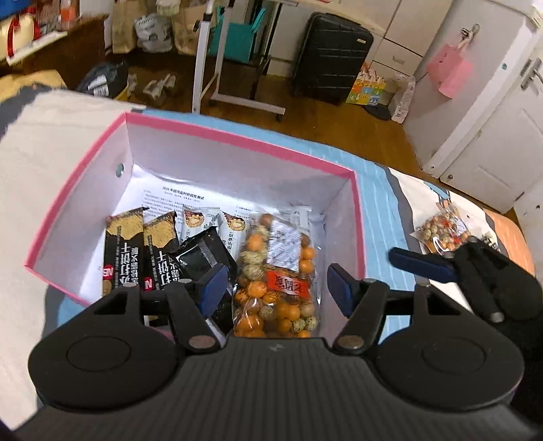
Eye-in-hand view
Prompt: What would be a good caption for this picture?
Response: A black gripper hovers by an open box of packaged snacks on a table.

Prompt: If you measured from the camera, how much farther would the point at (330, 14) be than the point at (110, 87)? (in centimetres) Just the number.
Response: 36.9

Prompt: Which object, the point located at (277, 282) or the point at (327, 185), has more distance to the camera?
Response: point at (327, 185)

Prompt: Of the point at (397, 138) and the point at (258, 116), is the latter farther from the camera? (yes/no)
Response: No

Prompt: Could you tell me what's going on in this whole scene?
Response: An open box with pink edges sits on a table, holding several dark packets and a clear bag of round orange-brown pieces. A black gripper reaches in from the lower part of the view. Beyond the table there is a brown floor with various items on it, including a dark case.

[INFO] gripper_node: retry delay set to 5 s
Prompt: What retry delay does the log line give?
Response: 5 s

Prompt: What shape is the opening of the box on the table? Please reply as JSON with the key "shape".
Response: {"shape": "rectangular"}

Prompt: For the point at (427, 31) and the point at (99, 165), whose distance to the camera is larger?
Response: point at (427, 31)

